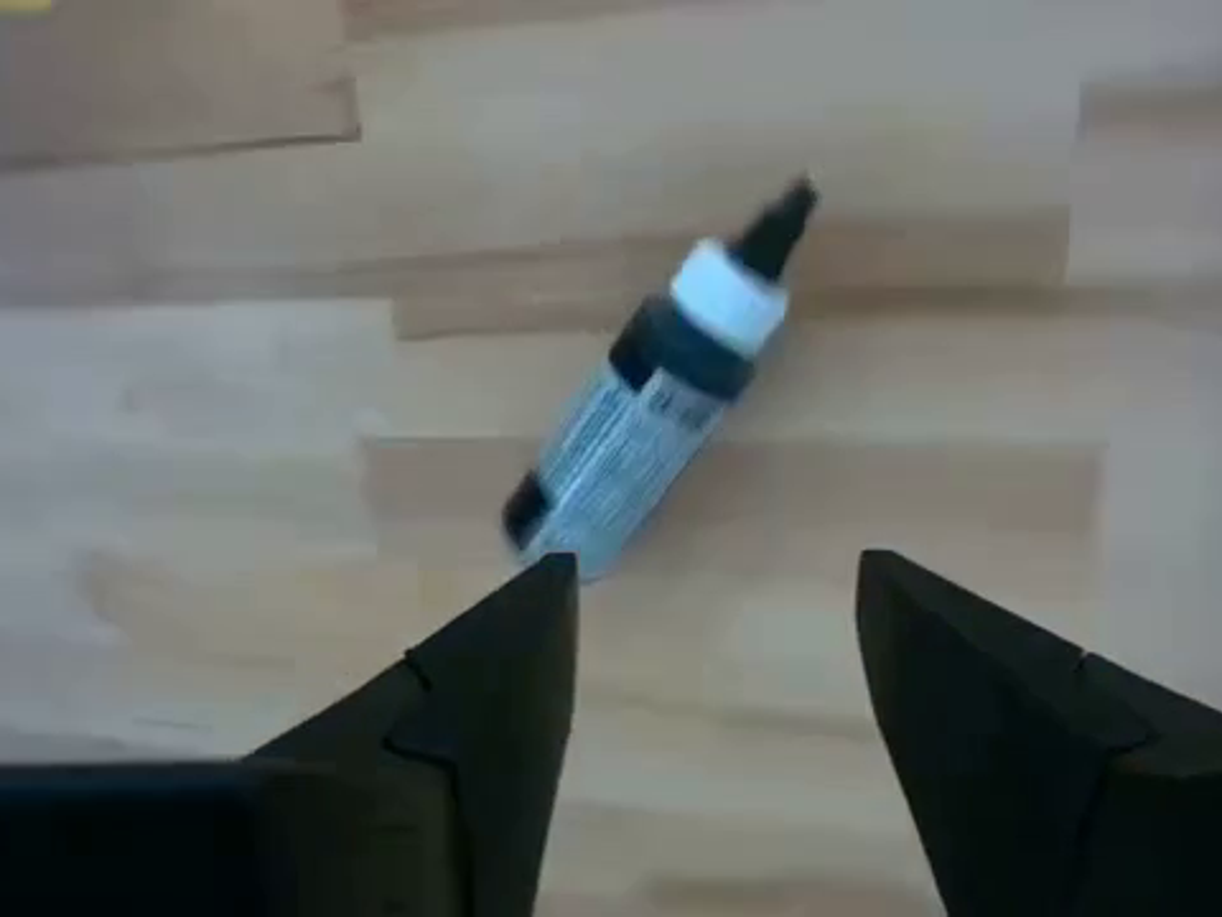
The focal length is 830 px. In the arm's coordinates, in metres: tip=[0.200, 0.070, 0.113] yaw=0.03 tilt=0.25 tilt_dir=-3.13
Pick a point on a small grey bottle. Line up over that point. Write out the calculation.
Small grey bottle: at (658, 383)
Where the gripper would land: (811, 366)
Offset right in the picture ≈ -0.034 m
Offset up in the picture ≈ 0.002 m
Picture right, in the arm's axes = (cos(yaw), sin(yaw)) = (cos(0.03), sin(0.03)) = (1.000, 0.030)
Picture up, in the arm's axes = (-sin(yaw), cos(yaw)) = (-0.030, 1.000)
Move = offset right × picture right + offset up × picture up = -0.034 × (1.000, 0.030) + 0.002 × (-0.030, 1.000) = (-0.034, 0.001) m
New position = tip + move = (0.200, 0.070) + (-0.034, 0.001) = (0.166, 0.071) m
Length of the move = √((-0.034)² + 0.001²) = 0.034 m
Lined up before the move (within 0.02 m)? 0.034 ≥ 0.02, so no
